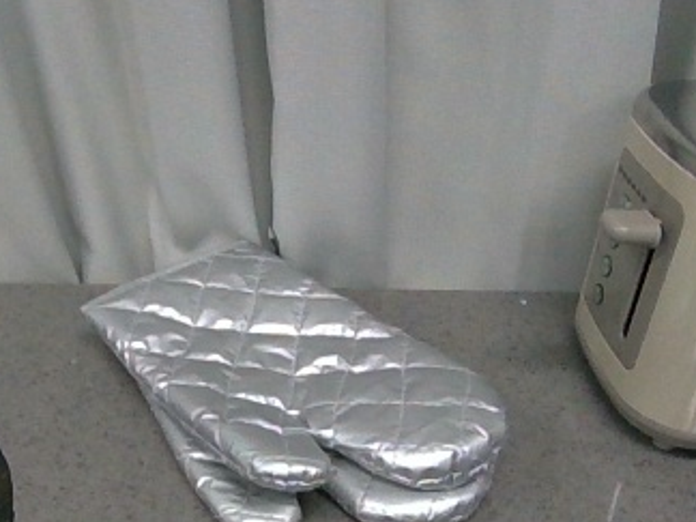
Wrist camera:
Tell me which of point 542,104 and point 280,480 is more distant from the lens.
Answer: point 542,104
From the camera, how far is point 16,366 in metres?
Answer: 0.569
Which is at a greater distance from the camera, point 93,147 or point 645,490?
Answer: point 93,147
How far from the camera would you say point 200,63 is in metres?
Answer: 0.578
what depth is point 331,299 at
[metres]
Answer: 0.599
